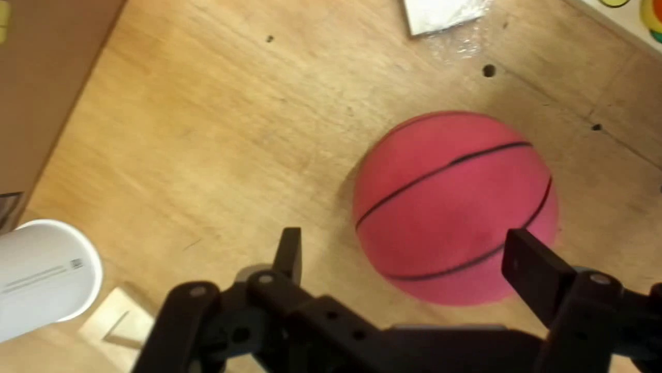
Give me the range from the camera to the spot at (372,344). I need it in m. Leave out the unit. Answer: 0.081
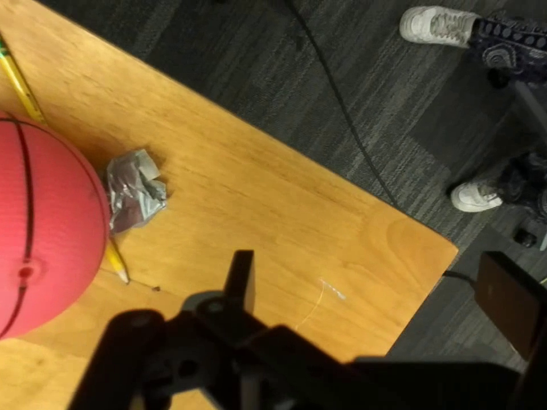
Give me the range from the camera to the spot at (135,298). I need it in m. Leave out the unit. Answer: 0.324
